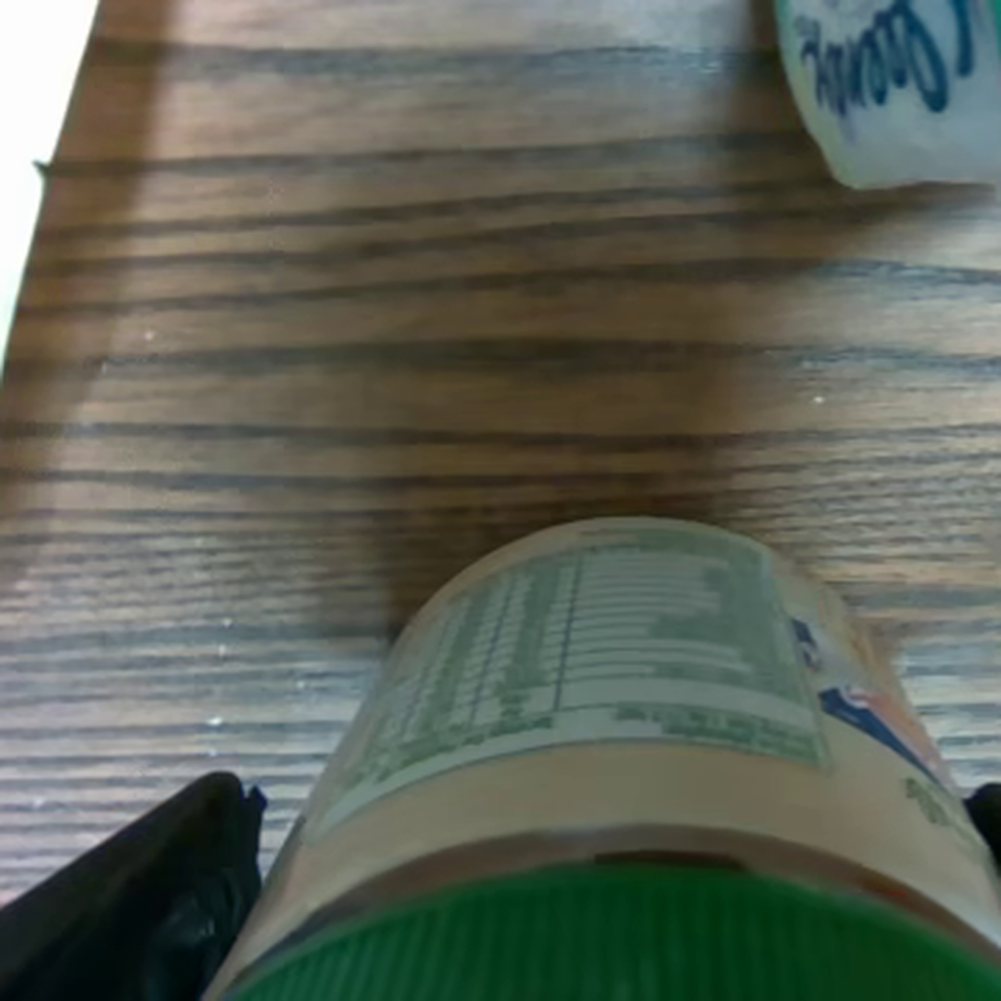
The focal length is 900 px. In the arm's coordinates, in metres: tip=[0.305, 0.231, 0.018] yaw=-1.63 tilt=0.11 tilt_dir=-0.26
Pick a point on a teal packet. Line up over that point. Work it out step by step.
Teal packet: at (994, 93)
Going straight down, the gripper lands at: (627, 702)
Gap right in the picture ~ 0.020 m
Gap up in the picture ~ 0.069 m
Picture right, in the arm's axes = (cos(yaw), sin(yaw)) = (cos(-1.63), sin(-1.63)) = (-0.059, -0.998)
Picture up, in the arm's axes = (-sin(yaw), cos(yaw)) = (0.998, -0.059)
Move = gap right * picture right + gap up * picture up = 0.020 * (-0.059, -0.998) + 0.069 * (0.998, -0.059) = (0.068, -0.024) m
Goal = tip + move = (0.305, 0.231) + (0.068, -0.024) = (0.373, 0.207) m
Distance to move = sqrt(0.068**2 + (-0.024)**2) = 0.072 m
Already lined up (within 0.02 m)? 0.072 >= 0.02, so no
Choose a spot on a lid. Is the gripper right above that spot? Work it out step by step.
Lid: at (635, 932)
Going straight down, the gripper lands at: (627, 702)
Gap right in the picture ~ 0.000 m
Gap up in the picture ~ 0.021 m (as if seen from straight overhead; perspective puts the point's pixel below the landing spot)
Picture right, in the arm's axes = (cos(yaw), sin(yaw)) = (cos(-1.63), sin(-1.63)) = (-0.059, -0.998)
Picture up, in the arm's axes = (-sin(yaw), cos(yaw)) = (0.998, -0.059)
Move = gap right * picture right + gap up * picture up = 0.000 * (-0.059, -0.998) + 0.021 * (0.998, -0.059) = (0.021, -0.001) m
Goal = tip + move = (0.305, 0.231) + (0.021, -0.001) = (0.326, 0.230) m
Distance to move = sqrt(0.021**2 + (-0.001)**2) = 0.021 m
Lined up (within 0.02 m)? 0.021 >= 0.02, so no
